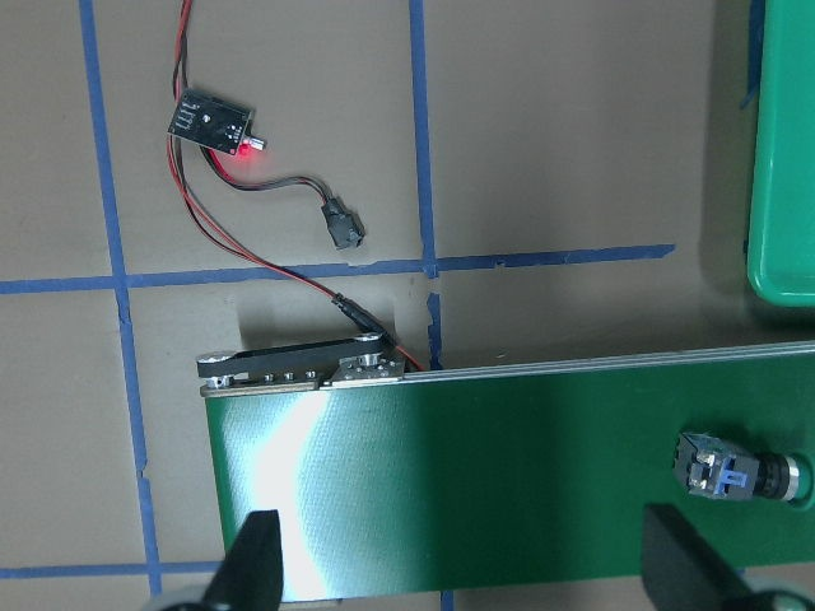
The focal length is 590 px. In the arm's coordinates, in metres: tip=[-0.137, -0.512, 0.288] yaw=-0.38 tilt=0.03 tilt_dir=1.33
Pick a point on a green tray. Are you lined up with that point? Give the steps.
Green tray: pixel (782, 219)
Where the gripper would land: (431, 348)
Error right in the picture ≈ 0.264 m
Error up in the picture ≈ 0.094 m
Picture right, in the arm's axes = (cos(yaw), sin(yaw)) = (cos(-0.38), sin(-0.38)) = (0.929, -0.371)
Picture up, in the arm's axes = (-sin(yaw), cos(yaw)) = (0.371, 0.929)
Move = error right × picture right + error up × picture up = 0.264 × (0.929, -0.371) + 0.094 × (0.371, 0.929) = (0.280, -0.011) m
New position = tip + move = (-0.137, -0.512) + (0.280, -0.011) = (0.143, -0.523) m
Length of the move = √(0.280² + (-0.011)²) = 0.280 m
Lined up (within 0.02 m)? 0.280 ≥ 0.02, so no
